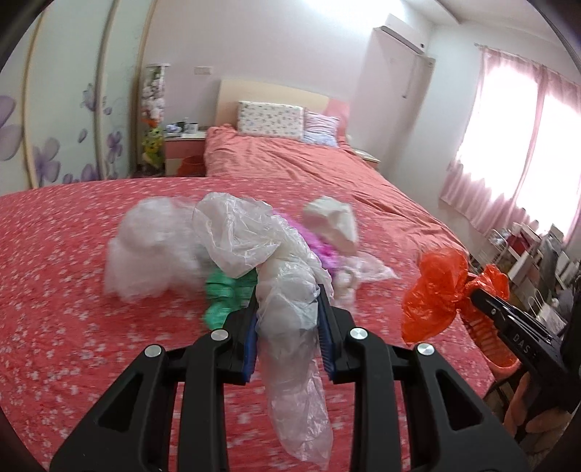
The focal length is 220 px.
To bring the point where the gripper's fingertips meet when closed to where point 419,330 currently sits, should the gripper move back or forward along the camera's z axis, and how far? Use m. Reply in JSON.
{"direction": "forward", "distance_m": 0.047}

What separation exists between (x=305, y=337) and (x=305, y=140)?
2292 millimetres

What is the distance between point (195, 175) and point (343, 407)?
2.068 metres

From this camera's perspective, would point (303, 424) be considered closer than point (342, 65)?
Yes

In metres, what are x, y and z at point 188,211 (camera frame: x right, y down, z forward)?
(-0.109, -0.028, 0.224)

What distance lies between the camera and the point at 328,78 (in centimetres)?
206.7

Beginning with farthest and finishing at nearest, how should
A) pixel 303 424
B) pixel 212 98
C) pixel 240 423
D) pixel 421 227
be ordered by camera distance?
pixel 212 98
pixel 421 227
pixel 240 423
pixel 303 424

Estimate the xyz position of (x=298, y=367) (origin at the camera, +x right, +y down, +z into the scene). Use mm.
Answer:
(4, 58, 88)

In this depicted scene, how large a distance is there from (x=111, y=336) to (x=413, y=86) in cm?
371.8

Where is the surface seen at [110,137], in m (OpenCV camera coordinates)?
(-1.429, -0.797, 1.224)

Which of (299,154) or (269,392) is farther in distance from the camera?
(299,154)

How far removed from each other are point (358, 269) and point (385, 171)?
10.833 ft

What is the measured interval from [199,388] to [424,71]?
12.580 feet

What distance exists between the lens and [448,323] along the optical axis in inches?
6.47

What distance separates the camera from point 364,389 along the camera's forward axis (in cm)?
4.9

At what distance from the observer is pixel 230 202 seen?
122 mm

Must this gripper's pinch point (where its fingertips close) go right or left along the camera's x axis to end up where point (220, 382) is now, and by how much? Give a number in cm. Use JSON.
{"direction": "left", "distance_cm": 2.2}

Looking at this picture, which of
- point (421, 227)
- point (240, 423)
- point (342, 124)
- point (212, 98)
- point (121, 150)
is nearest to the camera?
point (240, 423)

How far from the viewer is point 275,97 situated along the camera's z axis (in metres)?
1.986

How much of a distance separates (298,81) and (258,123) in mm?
733

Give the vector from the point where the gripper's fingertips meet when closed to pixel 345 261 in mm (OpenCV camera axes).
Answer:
(77, -2, 170)

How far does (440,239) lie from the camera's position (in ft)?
3.520

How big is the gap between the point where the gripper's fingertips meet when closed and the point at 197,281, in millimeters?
115

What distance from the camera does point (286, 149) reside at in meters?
1.798

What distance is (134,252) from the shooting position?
0.186 m

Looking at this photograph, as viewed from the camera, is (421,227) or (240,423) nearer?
(240,423)

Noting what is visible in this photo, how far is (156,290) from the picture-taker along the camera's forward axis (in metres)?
0.200
